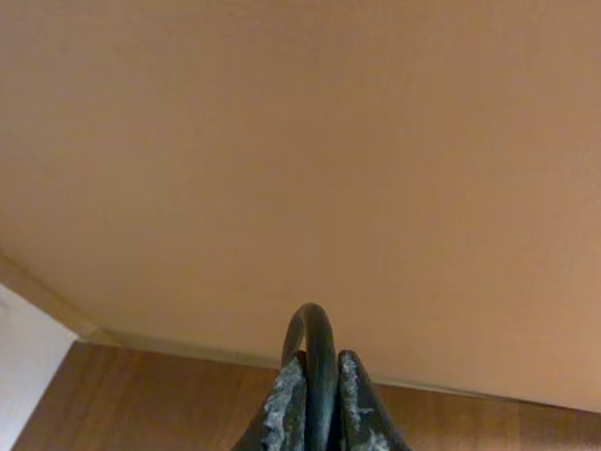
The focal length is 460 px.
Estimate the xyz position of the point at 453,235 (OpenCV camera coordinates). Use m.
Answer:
(0.116, 0.007, 0.344)

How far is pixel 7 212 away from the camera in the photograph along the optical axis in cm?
52.5

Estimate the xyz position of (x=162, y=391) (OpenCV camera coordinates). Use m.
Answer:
(-0.208, 0.251, 0.713)

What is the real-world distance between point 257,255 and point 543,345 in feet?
0.954

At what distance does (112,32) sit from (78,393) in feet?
2.136

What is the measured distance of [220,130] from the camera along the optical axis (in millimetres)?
322

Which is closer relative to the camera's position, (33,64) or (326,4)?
(326,4)

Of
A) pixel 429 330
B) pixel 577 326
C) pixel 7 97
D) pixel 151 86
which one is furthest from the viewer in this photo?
pixel 429 330

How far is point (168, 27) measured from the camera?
26.4 cm

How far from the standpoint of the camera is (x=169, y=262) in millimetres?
511

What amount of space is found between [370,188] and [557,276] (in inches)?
6.56

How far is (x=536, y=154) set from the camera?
26.3cm

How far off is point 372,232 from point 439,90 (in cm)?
14.8

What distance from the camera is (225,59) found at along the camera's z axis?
0.271 metres

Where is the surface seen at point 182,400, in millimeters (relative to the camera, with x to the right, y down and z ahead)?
(-173, 257, 693)

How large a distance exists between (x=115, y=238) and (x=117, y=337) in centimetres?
34.3

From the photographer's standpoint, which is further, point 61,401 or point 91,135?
point 61,401

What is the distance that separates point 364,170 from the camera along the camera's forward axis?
0.314 m

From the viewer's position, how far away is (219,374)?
0.705 meters

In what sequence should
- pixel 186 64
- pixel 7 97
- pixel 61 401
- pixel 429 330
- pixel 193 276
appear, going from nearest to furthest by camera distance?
pixel 186 64 < pixel 7 97 < pixel 429 330 < pixel 193 276 < pixel 61 401

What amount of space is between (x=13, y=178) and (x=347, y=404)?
19.05 inches

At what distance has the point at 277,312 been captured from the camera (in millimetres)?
540
